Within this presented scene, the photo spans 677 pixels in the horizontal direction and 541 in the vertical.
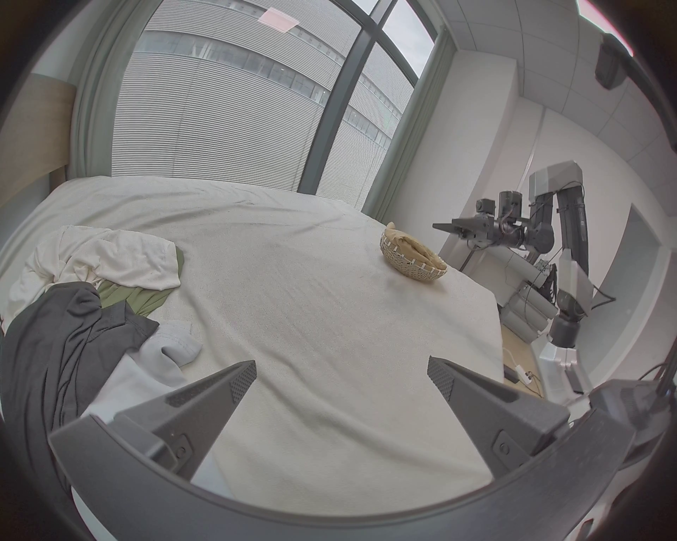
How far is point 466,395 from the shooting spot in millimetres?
55

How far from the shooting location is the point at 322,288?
0.375m

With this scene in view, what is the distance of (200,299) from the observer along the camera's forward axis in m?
0.232

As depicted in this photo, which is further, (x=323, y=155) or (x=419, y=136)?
(x=419, y=136)

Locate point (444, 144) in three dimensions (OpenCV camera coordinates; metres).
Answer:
(1.146, -1.363, 1.547)

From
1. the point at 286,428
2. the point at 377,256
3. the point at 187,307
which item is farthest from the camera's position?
the point at 377,256

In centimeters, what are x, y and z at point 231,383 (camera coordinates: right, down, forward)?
(-4.8, 5.1, 6.7)

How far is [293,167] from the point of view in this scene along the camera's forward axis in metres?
1.287

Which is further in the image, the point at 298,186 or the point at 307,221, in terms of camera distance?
the point at 298,186

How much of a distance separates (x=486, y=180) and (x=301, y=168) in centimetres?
214.1

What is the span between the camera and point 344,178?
1.557 m

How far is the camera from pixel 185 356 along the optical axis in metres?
0.148

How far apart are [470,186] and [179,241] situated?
7.307ft

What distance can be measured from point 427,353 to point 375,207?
5.924 feet

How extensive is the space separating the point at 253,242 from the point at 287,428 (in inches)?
15.45

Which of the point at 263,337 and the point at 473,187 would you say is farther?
the point at 473,187

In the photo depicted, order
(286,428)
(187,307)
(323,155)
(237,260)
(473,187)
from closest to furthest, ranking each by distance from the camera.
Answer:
(286,428) < (187,307) < (237,260) < (323,155) < (473,187)

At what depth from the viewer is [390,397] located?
8.53 inches

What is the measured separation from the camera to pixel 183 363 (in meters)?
0.147

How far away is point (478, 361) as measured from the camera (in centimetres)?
33.5

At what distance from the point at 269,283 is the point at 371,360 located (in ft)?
0.724

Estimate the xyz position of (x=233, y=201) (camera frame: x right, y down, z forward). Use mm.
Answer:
(-402, -270, 624)

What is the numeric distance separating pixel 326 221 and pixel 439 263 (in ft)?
1.621
